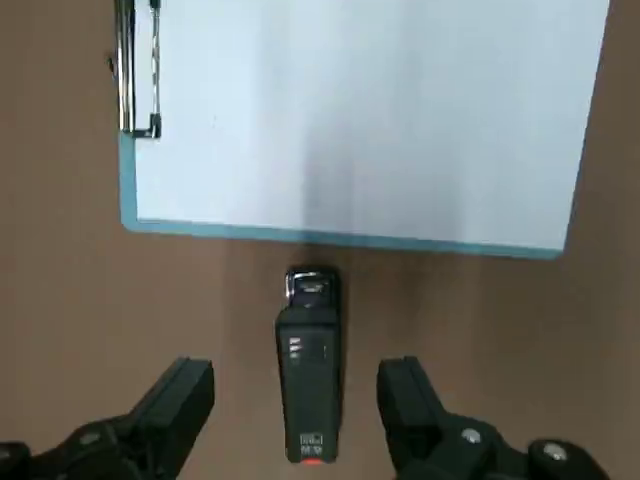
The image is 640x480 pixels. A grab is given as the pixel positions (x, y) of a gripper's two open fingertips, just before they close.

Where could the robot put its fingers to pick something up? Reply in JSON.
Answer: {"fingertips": [[267, 377], [355, 377]]}

